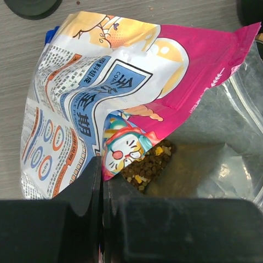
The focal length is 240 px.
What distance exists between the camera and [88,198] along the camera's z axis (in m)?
0.081

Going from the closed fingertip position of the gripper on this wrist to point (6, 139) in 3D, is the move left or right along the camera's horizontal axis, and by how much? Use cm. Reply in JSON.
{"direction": "left", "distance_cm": 21.7}

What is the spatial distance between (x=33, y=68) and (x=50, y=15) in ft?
0.316

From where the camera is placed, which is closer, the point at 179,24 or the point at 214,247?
the point at 214,247

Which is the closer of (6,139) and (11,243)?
(11,243)

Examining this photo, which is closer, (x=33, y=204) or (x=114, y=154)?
(x=33, y=204)

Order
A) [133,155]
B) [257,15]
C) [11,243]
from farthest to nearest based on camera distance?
[257,15]
[133,155]
[11,243]

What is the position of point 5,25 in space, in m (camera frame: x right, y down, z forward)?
(-0.222, -0.188, 0.395)

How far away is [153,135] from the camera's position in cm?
12.2

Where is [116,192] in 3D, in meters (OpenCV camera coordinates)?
(-0.006, 0.023, 0.089)

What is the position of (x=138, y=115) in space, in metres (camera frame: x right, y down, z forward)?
(0.003, -0.009, 0.134)

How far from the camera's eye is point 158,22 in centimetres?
41.8

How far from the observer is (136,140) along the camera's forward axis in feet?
0.396

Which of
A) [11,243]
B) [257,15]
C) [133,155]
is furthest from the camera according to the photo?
[257,15]

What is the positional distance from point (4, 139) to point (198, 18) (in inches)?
16.34

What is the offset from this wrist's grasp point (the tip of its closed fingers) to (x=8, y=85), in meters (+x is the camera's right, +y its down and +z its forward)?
(-0.205, -0.103, 0.263)

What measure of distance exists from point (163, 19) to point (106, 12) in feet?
0.330

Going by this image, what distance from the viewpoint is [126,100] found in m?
0.145

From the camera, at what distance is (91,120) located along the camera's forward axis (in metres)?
0.144

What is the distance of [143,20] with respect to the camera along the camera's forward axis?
0.416 meters

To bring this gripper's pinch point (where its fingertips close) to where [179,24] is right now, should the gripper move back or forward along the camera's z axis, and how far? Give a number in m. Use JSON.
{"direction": "forward", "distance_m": 0.274}

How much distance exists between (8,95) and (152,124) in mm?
377

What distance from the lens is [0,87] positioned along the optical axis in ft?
1.346

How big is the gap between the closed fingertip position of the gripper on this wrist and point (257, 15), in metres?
0.389

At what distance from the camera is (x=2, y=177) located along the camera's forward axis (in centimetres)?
43.5

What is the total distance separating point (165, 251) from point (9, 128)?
45.6 centimetres

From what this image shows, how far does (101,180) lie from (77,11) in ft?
1.265
